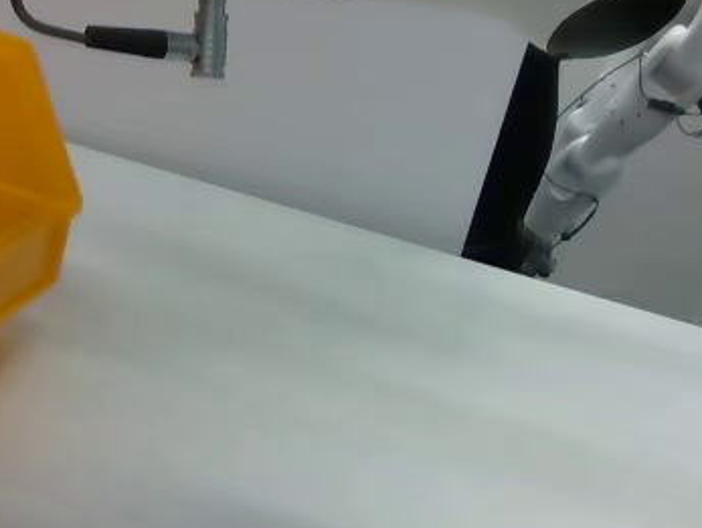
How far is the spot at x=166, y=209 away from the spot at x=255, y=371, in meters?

Straight line: 0.227 m.

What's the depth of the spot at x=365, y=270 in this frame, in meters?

Approximately 0.735 m.

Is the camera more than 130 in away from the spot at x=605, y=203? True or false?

False.

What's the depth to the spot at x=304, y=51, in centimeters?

Estimated at 82.2 cm.

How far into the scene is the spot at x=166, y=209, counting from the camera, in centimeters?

Depth: 74.8 cm.

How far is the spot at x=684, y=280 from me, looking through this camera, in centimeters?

Approximately 219.1 cm.

